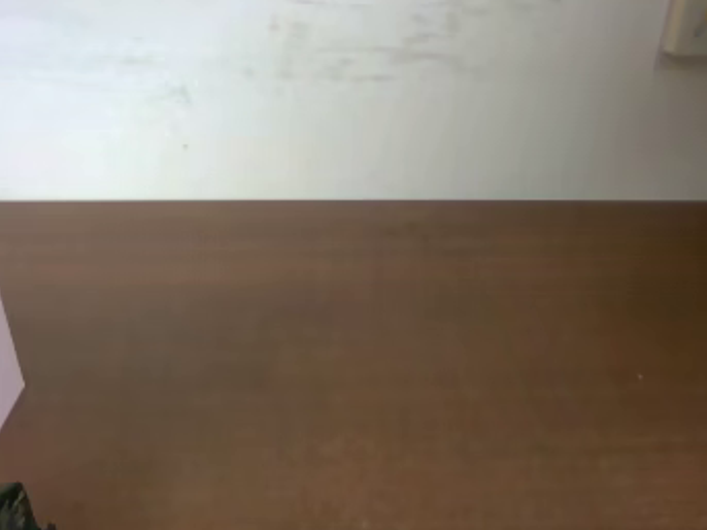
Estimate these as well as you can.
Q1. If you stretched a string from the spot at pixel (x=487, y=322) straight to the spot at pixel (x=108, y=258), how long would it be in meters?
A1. 0.289 metres

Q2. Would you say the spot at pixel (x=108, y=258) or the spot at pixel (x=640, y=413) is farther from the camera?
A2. the spot at pixel (x=108, y=258)

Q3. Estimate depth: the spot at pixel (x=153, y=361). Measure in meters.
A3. 0.402 metres

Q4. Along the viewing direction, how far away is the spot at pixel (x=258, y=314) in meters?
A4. 0.453 metres

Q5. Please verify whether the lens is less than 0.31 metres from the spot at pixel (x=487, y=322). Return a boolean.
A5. false

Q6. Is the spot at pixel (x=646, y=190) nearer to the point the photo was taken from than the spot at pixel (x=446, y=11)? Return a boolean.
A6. false

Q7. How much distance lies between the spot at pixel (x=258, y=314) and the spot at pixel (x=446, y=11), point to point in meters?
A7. 0.303 metres

